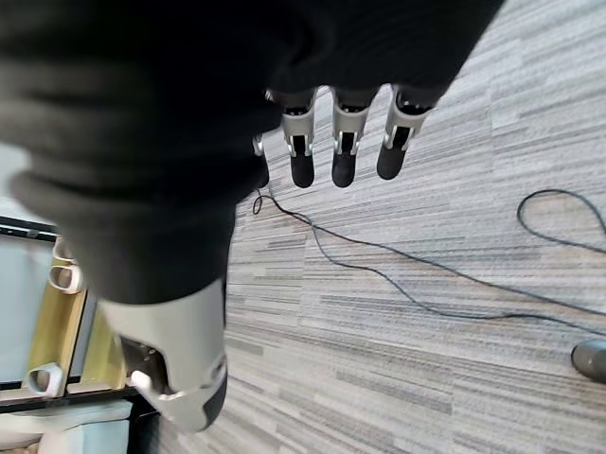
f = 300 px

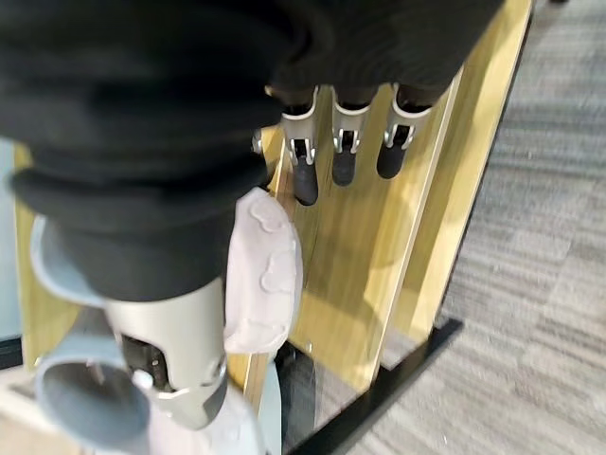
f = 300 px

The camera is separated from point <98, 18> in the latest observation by 3.5cm.
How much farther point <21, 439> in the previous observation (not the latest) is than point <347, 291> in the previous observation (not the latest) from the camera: 47.5cm.
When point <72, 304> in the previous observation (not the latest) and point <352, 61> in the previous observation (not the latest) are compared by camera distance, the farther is point <72, 304> in the previous observation (not the latest).
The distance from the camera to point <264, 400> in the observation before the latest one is 92.4cm.
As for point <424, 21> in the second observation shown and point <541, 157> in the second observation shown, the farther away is point <541, 157> in the second observation shown.
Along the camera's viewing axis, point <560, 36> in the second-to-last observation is 55.5cm out.
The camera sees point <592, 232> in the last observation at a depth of 40.4cm.
